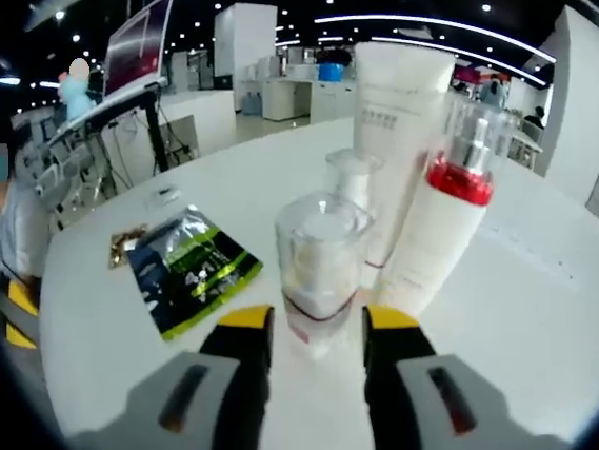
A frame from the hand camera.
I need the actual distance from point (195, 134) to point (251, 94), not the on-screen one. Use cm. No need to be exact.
263 centimetres
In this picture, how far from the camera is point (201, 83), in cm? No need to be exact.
438 centimetres
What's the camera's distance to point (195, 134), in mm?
1608 millimetres
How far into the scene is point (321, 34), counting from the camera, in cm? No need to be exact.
402 centimetres
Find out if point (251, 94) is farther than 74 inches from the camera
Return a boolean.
true
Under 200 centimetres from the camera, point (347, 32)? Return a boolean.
false
